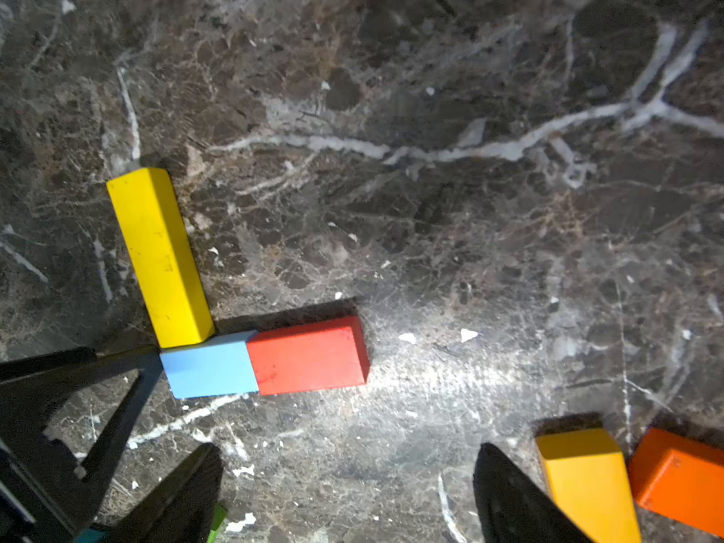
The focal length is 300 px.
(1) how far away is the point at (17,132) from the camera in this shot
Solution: Around 174 mm.
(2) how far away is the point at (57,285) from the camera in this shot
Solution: The point at (57,285) sits about 194 mm away.
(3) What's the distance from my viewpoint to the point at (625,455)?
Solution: Roughly 144 mm.
